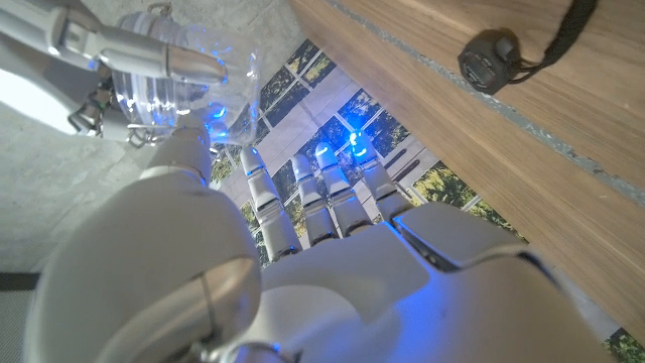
What is the distance between the camera and the spot at (503, 168)? No need to be exact. 0.36 m or so.
Measure the straight-line distance from the spot at (538, 32) to the spot at (344, 48). No need to be exact. It comes to 0.50 m.
I'd like the distance from the camera to the spot at (344, 48). No need to be exact. Around 0.63 m.
Tell me the distance from the viewpoint to the spot at (538, 32). No need to be exact. Depth: 0.20 m.
What distance separates the spot at (526, 103) from the camera? No need to be exact. Looks like 0.25 m.
The spot at (370, 137) — depth? No need to be exact. 0.65 m from the camera.
Can you tell how far the spot at (438, 16) is from the camera? No need to be exact. Estimated at 0.28 m.
